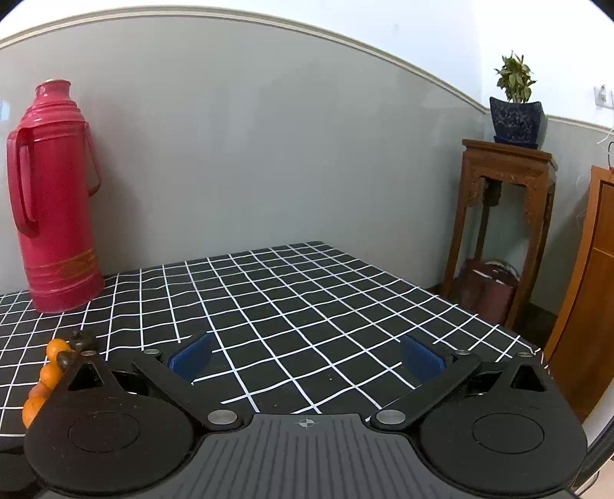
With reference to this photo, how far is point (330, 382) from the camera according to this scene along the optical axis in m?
0.26

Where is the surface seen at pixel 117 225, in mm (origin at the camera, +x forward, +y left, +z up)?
(459, 355, 77)

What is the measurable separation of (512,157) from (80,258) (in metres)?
1.06

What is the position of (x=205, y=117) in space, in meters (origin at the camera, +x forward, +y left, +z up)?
(0.482, 0.193, 0.290)

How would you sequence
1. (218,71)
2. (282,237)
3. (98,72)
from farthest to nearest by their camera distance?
(282,237)
(218,71)
(98,72)

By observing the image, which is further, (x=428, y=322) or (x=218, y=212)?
(x=218, y=212)

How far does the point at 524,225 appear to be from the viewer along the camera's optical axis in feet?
3.19

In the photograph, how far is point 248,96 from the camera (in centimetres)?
51.1

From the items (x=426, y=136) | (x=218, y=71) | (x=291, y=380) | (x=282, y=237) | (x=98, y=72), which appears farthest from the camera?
(x=426, y=136)

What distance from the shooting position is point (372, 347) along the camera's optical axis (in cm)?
31.3

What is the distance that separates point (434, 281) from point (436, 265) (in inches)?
2.70

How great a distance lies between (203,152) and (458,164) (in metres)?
0.91

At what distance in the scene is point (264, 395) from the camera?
0.24 metres

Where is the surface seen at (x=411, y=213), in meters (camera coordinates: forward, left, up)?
(0.866, -0.346, 0.169)

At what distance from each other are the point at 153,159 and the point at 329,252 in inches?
16.32

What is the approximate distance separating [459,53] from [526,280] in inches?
36.54

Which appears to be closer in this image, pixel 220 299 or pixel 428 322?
pixel 428 322

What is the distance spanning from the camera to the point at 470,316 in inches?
14.66

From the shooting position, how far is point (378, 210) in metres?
0.79

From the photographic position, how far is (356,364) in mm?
285

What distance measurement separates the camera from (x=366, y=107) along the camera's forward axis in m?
0.66

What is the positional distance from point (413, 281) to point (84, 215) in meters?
0.97

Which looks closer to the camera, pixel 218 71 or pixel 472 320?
pixel 472 320
